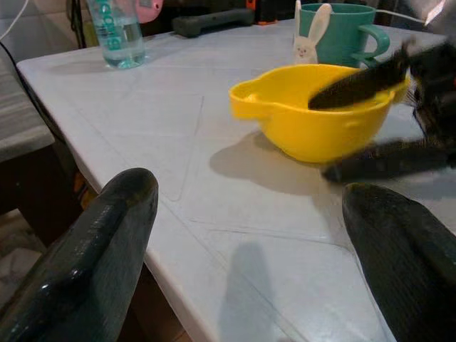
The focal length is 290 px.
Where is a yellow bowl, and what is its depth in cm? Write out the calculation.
Position in the image: (309, 142)
Opposite edges: (233, 113), (387, 113)
Apparent size = 387 − 233 = 154 px
Real size ≈ 10.7 cm
Distance = focal length × real size ÷ apparent size = 290 × 10.7 ÷ 154 = 20.1 cm
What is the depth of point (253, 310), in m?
0.137
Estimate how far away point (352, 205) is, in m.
0.092
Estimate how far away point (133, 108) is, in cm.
33.8
